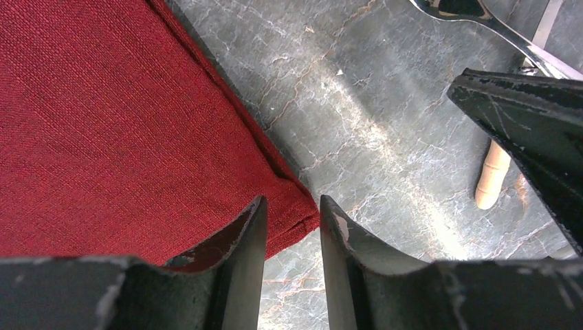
Operator: Determine whether the spot at (216, 267) is positioned at a distance of less than 10 centimeters from the camera.
1) No
2) Yes
Robot: 2
Operator: What is the depth value of the spot at (71, 243)?
1) 25.4 centimeters
2) 15.9 centimeters
3) 40.7 centimeters
Robot: 2
Operator: Using depth, how far is the spot at (225, 270) from the spot at (252, 287)?
1) 5.3 centimeters
2) 1.7 centimeters
3) 2.5 centimeters
4) 3.6 centimeters
Robot: 4
Operator: distance from camera to the spot at (267, 137)?
1) 148.6 centimeters
2) 32.3 centimeters
3) 15.0 centimeters
4) 69.2 centimeters
Robot: 3
Operator: Which of the spot at (225, 270) and the spot at (252, 287) is at the greater distance from the camera?
1) the spot at (225, 270)
2) the spot at (252, 287)
Robot: 2
Operator: Say the depth of the spot at (17, 47).
1) 12.1 centimeters
2) 24.5 centimeters
Robot: 1
Operator: If I'm looking through this camera, how far away is the spot at (278, 207)?
1) 16.0 centimeters
2) 22.7 centimeters
3) 11.3 centimeters
4) 8.0 centimeters
Robot: 1
